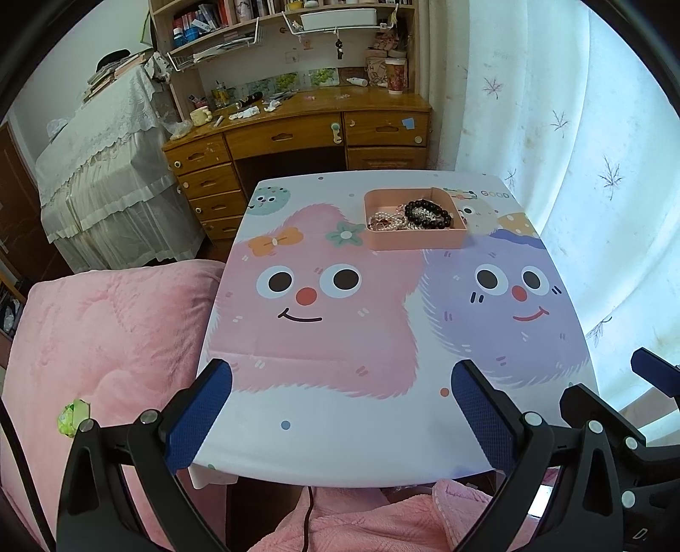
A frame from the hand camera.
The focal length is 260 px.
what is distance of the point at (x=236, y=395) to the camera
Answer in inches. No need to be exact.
13
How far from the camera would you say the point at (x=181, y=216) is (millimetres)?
1199
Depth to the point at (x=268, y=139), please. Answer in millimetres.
907
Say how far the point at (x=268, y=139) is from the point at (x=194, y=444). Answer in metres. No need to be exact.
1.09
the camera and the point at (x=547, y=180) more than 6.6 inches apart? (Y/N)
Y
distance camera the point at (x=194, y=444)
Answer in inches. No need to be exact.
3
